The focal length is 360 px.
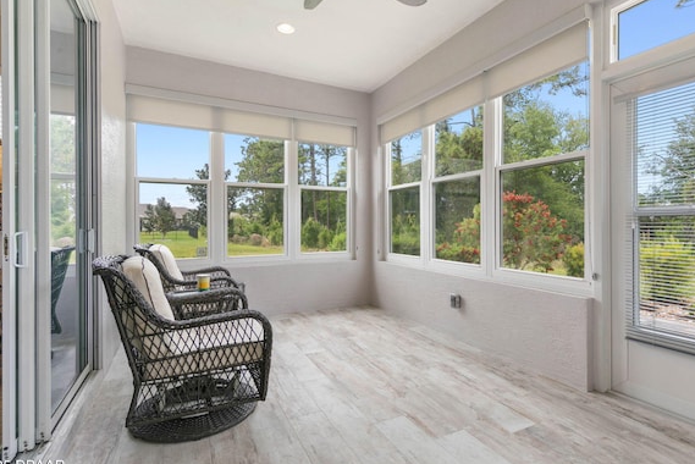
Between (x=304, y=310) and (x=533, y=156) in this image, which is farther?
(x=304, y=310)

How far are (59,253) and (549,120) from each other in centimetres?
336

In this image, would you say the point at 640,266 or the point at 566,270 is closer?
the point at 640,266

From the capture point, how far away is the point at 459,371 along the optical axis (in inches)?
107

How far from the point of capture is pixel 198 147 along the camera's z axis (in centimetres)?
417

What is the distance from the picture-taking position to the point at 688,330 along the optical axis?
201 cm

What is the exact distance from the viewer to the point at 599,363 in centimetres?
237

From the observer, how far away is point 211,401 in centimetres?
208

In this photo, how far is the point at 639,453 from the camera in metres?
1.72

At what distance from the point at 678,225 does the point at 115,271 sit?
299 cm

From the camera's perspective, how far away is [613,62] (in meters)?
2.30

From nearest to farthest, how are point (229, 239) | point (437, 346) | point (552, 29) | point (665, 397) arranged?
point (665, 397), point (552, 29), point (437, 346), point (229, 239)

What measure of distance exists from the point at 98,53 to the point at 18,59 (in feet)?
3.94

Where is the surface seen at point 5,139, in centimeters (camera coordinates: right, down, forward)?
(-138, -37, 151)

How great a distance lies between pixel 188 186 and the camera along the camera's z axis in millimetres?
4114

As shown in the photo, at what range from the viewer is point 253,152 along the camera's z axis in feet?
14.5

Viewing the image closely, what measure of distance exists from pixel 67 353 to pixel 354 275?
3233mm

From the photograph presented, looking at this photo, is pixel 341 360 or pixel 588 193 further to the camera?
pixel 341 360

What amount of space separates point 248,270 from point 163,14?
2.62 m

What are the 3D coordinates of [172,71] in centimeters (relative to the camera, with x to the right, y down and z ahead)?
(-186, -172, 393)

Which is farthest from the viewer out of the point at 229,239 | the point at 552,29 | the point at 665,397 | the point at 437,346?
the point at 229,239

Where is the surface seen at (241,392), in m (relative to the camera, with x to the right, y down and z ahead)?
(-0.64, 0.98, 2.24)

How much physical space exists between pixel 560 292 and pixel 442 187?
5.38 feet
